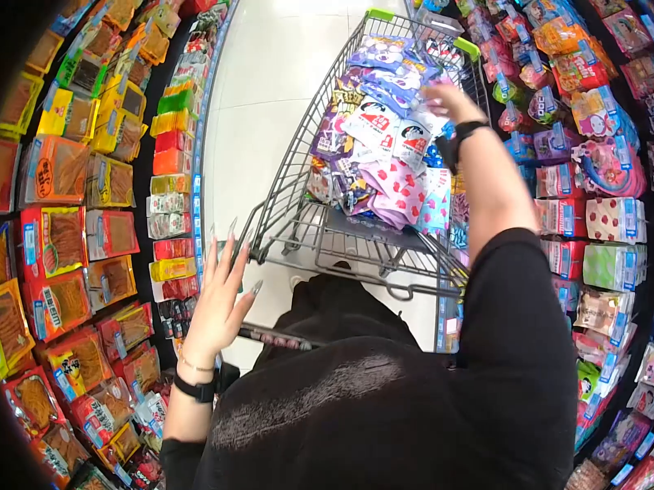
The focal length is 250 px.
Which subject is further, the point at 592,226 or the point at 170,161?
the point at 170,161

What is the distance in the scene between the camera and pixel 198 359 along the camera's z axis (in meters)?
0.29

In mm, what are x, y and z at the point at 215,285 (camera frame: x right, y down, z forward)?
(-160, 56, 331)

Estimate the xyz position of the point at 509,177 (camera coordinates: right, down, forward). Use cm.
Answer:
(22.2, -8.7, 24.2)

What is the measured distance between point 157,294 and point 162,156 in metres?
0.66

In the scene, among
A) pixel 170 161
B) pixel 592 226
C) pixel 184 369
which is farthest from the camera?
pixel 170 161

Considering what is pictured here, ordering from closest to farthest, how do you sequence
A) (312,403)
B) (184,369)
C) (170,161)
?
1. (312,403)
2. (184,369)
3. (170,161)

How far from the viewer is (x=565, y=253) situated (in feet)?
1.72

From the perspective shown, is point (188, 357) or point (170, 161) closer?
point (188, 357)

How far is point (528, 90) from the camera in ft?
2.30

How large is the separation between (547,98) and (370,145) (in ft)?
2.30

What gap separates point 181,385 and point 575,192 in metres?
1.15

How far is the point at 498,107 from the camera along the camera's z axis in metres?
0.86

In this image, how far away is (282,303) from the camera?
132.1 cm

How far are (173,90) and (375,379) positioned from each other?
5.144 feet

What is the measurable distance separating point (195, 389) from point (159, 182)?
118.0 centimetres

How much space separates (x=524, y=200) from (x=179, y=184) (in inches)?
54.46

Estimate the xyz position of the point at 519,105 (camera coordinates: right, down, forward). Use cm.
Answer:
(83.3, -65.1, 74.5)

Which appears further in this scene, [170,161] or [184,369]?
[170,161]

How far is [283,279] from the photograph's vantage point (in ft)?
4.22

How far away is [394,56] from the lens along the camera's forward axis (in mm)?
566

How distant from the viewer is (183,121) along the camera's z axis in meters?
1.02

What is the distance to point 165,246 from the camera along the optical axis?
107.5 cm
